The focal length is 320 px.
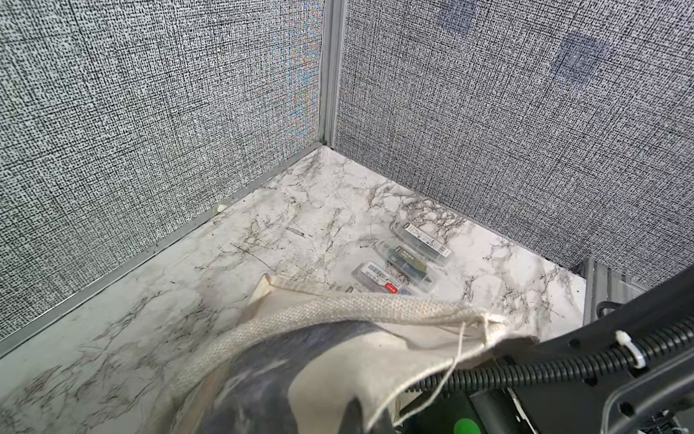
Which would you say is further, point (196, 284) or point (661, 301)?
point (196, 284)

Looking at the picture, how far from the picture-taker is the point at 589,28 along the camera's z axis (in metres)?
0.513

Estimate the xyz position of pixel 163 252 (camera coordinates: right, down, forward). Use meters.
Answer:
(-0.313, 0.059, 0.549)

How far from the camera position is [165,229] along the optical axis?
22.64 inches

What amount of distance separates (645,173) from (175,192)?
0.828 meters

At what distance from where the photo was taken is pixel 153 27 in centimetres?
44.1

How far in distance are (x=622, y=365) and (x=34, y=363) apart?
0.604m

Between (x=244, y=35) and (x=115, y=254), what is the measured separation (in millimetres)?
399

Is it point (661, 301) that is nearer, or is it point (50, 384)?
point (661, 301)

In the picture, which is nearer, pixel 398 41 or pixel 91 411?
pixel 91 411

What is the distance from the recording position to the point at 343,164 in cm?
81.8

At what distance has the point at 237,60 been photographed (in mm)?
571

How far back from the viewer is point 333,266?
1.911 feet

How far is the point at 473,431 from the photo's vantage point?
0.543 ft

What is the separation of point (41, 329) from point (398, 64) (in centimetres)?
74.7

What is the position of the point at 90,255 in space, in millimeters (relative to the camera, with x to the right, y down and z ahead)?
(-384, 56, 482)

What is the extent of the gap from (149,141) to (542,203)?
74.4cm

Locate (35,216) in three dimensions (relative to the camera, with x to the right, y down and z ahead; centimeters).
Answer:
(-39.4, 0.1, 41.1)

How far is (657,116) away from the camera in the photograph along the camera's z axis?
20.19 inches

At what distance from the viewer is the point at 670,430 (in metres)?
0.438

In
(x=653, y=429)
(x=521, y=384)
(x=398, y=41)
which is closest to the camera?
(x=521, y=384)

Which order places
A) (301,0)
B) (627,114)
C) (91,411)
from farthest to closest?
(301,0) > (627,114) > (91,411)

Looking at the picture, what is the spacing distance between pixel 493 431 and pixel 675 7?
0.619 metres
